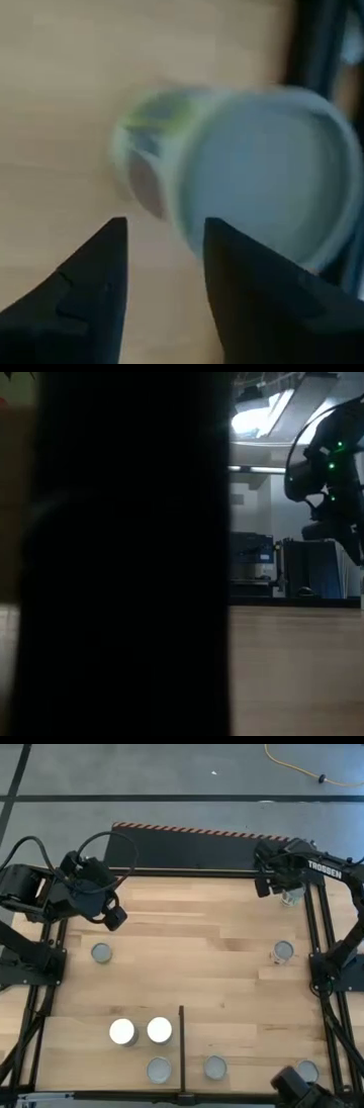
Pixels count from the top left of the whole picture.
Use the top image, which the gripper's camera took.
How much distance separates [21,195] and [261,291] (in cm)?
12.7

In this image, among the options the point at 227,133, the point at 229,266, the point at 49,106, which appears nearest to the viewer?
the point at 229,266

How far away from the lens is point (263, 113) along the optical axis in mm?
119

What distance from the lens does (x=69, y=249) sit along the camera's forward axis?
0.187 metres

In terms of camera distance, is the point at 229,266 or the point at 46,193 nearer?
the point at 229,266

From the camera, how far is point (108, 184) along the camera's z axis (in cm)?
18.7

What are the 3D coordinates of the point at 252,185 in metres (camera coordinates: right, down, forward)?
(0.020, 0.001, 0.124)

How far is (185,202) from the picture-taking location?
0.118 meters

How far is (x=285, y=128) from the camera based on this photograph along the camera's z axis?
123 mm

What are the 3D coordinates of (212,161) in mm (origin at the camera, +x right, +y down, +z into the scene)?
(9, -6, 118)

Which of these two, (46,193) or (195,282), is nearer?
(46,193)

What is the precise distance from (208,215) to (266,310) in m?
0.046

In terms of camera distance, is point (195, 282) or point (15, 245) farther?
point (195, 282)

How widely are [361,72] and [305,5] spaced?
4.7 centimetres

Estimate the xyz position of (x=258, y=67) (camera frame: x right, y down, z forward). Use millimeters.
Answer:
(38, -58, 206)

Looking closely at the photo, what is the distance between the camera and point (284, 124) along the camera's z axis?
123 mm

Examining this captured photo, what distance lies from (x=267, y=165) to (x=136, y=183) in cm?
5.7

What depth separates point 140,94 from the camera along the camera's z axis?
18.3 centimetres

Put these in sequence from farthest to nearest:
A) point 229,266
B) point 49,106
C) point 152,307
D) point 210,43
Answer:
point 152,307 → point 210,43 → point 49,106 → point 229,266

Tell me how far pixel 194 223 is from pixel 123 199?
0.257 feet

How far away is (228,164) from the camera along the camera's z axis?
0.120m

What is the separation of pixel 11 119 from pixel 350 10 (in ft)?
0.533

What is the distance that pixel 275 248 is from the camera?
132mm
